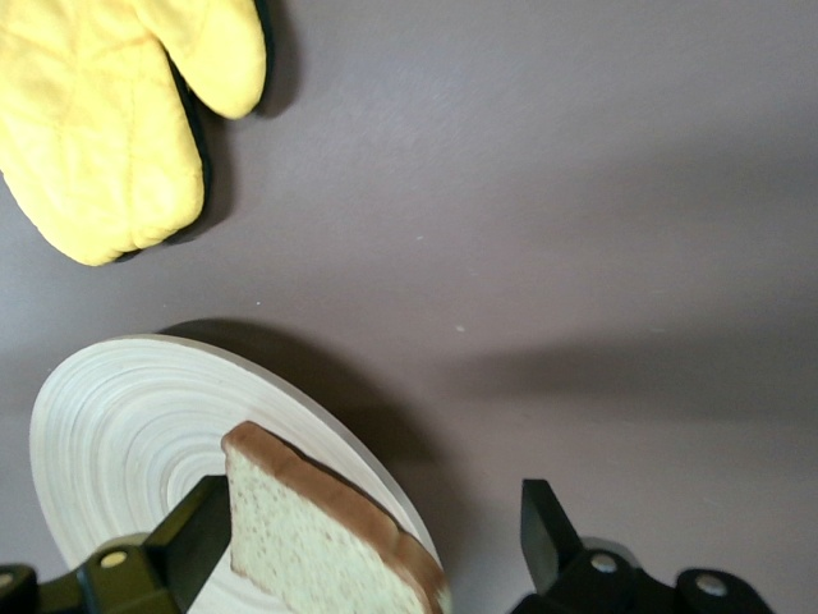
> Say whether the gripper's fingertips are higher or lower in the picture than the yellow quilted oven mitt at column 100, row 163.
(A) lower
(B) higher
(A) lower
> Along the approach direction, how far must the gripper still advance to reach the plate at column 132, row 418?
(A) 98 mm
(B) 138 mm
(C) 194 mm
(B) 138 mm
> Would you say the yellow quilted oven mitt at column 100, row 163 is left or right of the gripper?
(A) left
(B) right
(A) left
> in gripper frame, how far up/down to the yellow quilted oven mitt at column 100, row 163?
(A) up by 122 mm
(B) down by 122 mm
(A) up by 122 mm
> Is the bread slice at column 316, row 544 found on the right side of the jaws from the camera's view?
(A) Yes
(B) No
(B) No
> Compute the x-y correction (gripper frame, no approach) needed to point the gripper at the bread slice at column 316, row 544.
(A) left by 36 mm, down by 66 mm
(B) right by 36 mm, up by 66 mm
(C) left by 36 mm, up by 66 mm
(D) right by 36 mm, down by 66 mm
(A) left by 36 mm, down by 66 mm
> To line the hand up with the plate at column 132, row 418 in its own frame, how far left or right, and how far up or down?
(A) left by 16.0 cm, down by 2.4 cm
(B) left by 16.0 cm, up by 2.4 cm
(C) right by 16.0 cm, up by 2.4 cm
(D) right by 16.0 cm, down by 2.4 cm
(A) left by 16.0 cm, down by 2.4 cm
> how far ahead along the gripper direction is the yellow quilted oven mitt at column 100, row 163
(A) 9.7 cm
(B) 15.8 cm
(A) 9.7 cm
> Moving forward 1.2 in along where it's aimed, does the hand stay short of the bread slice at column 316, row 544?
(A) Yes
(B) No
(A) Yes
